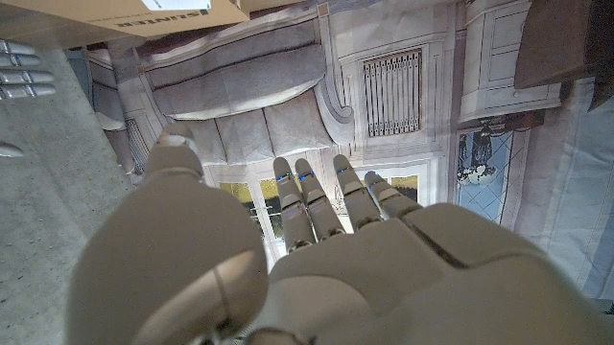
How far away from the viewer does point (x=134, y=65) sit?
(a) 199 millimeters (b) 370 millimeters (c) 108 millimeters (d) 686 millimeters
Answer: (d)
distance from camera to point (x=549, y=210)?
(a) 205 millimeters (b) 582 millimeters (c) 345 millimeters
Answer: (b)
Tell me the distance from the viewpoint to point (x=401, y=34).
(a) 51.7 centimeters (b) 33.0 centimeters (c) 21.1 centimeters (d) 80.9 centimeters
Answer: (a)
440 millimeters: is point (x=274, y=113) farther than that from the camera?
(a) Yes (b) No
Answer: (a)
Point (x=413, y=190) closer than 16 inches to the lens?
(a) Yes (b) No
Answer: (b)
